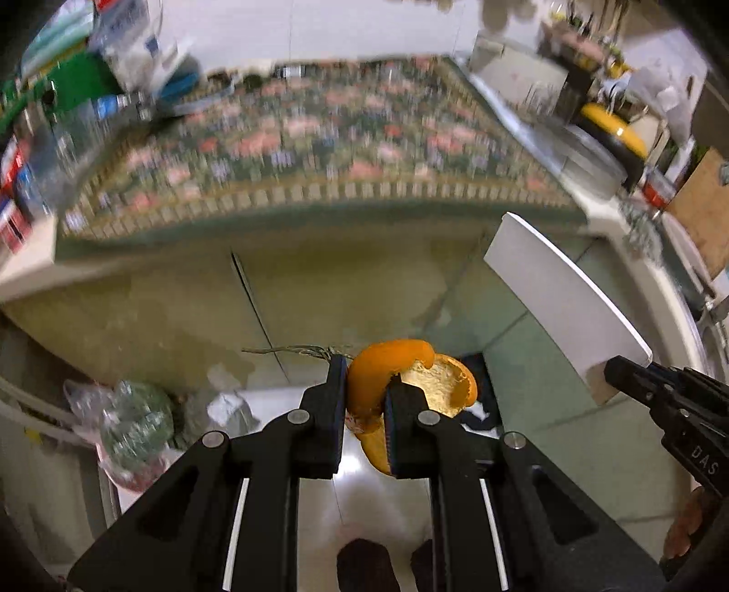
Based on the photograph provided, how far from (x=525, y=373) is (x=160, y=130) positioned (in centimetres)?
102.0

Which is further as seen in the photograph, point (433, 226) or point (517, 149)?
point (517, 149)

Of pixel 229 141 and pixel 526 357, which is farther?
pixel 526 357

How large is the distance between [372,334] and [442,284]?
19.5 centimetres

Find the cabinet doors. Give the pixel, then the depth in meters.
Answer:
[182,309], 0.352 meters

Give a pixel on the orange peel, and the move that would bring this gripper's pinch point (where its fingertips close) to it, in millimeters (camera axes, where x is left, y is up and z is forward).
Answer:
[409,378], offset (-17, 3, -30)

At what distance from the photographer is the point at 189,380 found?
2.048 feet

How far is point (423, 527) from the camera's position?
0.63 metres

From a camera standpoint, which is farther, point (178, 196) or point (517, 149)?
point (517, 149)

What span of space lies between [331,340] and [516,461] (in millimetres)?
511

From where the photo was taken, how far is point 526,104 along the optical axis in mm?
422

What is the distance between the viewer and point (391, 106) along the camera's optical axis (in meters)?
0.40

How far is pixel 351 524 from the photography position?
61.9 centimetres

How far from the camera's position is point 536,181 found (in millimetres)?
329

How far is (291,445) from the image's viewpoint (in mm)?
64

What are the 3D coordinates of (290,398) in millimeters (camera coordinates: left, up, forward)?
(234, -332, 819)

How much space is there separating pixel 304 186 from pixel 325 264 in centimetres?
11.1

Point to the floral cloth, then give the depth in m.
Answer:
[319, 137], 0.307 m

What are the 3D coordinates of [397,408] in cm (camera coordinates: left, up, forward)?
(-1.0, -3.6, 8.1)

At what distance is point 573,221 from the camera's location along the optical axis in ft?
1.02
